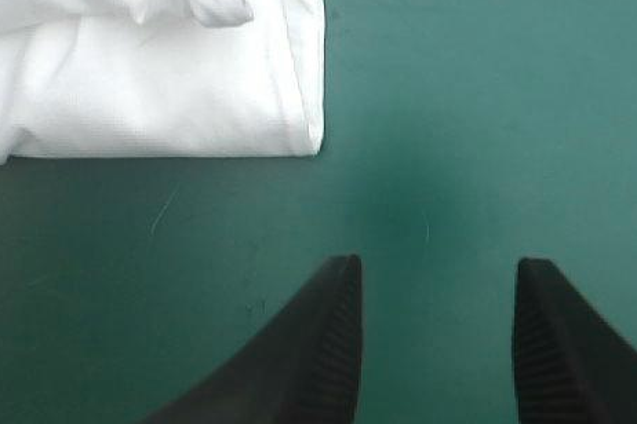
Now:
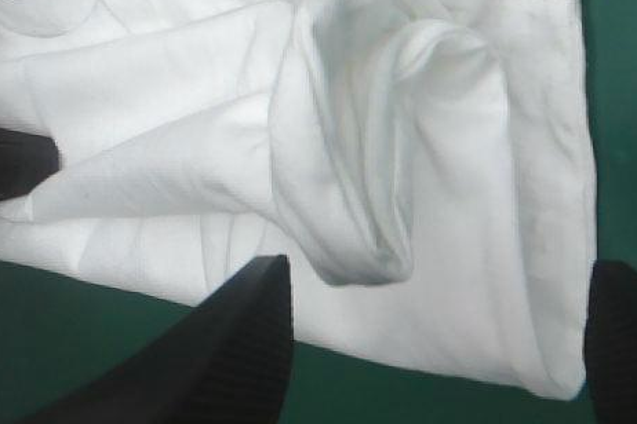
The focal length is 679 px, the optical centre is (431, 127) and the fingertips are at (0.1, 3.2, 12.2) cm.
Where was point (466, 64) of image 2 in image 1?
out of view
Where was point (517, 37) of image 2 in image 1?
out of view
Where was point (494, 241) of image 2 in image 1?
[273, 42]
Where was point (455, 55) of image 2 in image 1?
out of view
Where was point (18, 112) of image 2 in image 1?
out of view
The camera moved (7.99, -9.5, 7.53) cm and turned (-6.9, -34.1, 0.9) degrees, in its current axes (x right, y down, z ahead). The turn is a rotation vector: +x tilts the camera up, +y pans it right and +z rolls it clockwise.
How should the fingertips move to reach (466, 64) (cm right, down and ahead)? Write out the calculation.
Match in image 1: out of view, so can't triangulate
Depth ~ 18.3 cm
Right of the camera = (x - centre x) * depth / focal length = (466 - 431) * 18.3 / 679 = 0.9 cm
Down from the camera = (y - centre y) * depth / focal length = (64 - 127) * 18.3 / 679 = -1.7 cm
Offset = (right, down, depth) - fingertips = (0.9, -1.7, 18.3) - (0.1, 3.2, 12.2) = (0.8, -4.9, 6.1) cm
Between the fingers? no
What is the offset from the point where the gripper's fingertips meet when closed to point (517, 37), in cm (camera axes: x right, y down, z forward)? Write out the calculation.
Match in image 1: out of view, so can't triangulate
Depth ~ 19.3 cm
Right of the camera = (x - centre x) * depth / focal length = (517 - 431) * 19.3 / 679 = 2.4 cm
Down from the camera = (y - centre y) * depth / focal length = (37 - 127) * 19.3 / 679 = -2.6 cm
Offset = (right, down, depth) - fingertips = (2.4, -2.6, 19.3) - (0.1, 3.2, 12.2) = (2.3, -5.8, 7.1) cm
Between the fingers? no
